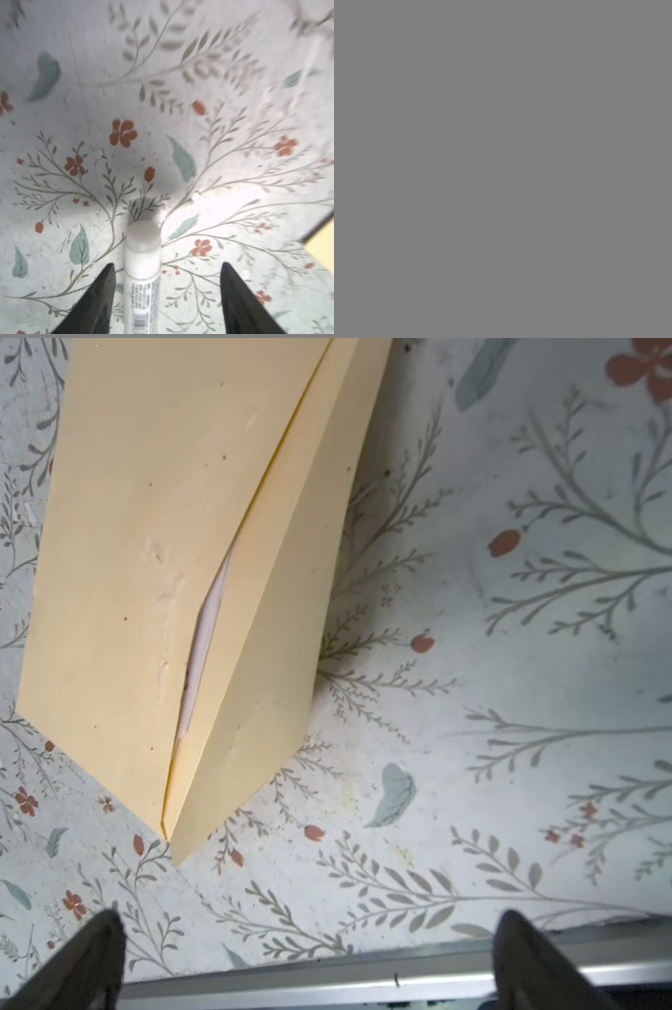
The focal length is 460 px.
Q: Work out how much the end effector should move sideways and vertically to point at the envelope seen at x=168, y=557. (in meters) A rough figure will do.
A: 0.04 m to the left; 0.05 m up
Q: would 0.04 m of forward travel leave the gripper short of the envelope seen at x=168, y=557
A: yes
